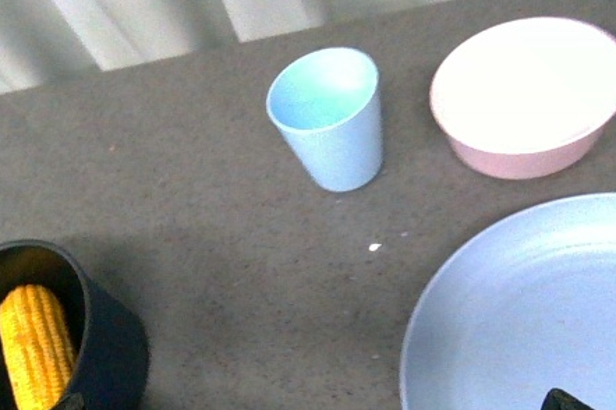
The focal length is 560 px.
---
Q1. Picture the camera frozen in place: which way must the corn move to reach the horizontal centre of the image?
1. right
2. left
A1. 1

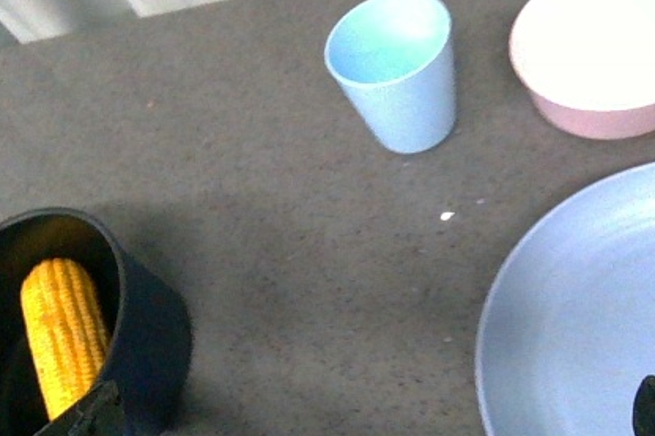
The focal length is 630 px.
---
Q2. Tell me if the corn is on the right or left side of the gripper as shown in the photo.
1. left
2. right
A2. 1

